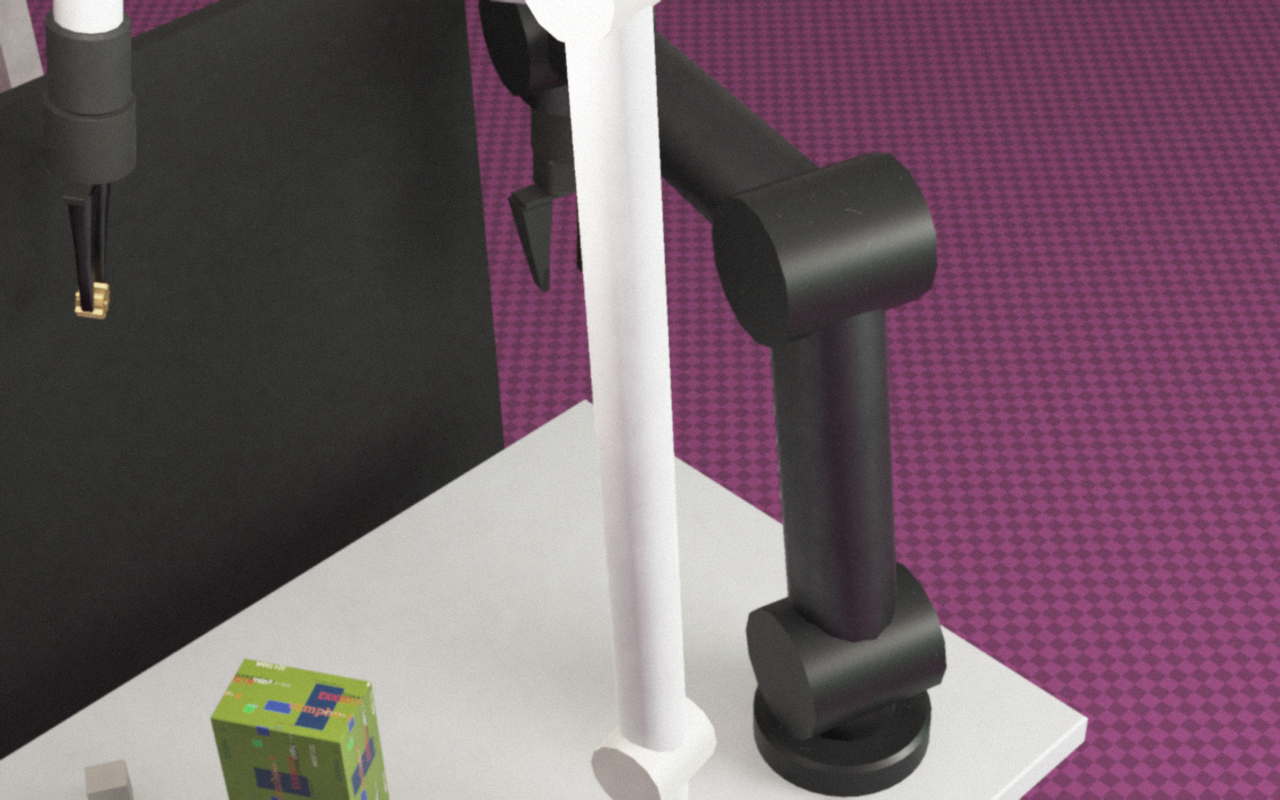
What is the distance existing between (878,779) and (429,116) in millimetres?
721

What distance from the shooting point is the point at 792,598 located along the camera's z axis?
5.030ft

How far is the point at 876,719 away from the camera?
157.8 centimetres

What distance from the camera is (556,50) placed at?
165.8 cm

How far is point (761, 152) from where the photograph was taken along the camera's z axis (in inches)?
56.46

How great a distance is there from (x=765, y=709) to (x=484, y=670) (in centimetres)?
24.3

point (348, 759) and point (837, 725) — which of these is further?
point (837, 725)

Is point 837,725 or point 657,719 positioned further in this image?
point 837,725

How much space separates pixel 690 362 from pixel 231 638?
5.551ft

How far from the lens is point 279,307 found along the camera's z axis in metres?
1.84

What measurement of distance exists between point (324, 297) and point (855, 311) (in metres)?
0.66

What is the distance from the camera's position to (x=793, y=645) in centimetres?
151.4

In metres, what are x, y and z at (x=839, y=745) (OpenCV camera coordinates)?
(0.152, 0.264, 1.579)

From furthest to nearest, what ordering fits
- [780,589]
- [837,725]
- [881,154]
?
[780,589] > [837,725] > [881,154]

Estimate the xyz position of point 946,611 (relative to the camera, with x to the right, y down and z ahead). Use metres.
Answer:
(0.428, 0.296, 2.892)

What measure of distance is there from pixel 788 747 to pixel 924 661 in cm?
12.6

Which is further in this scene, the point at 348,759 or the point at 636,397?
the point at 348,759

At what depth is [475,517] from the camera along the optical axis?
72.68 inches

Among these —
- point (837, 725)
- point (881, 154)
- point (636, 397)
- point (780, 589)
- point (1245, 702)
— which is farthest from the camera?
point (1245, 702)

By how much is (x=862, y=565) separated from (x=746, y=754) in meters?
0.22

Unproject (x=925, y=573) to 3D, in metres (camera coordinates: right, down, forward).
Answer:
(0.407, 0.248, 2.953)

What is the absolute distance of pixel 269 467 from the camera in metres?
1.92

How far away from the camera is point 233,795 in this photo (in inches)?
58.92
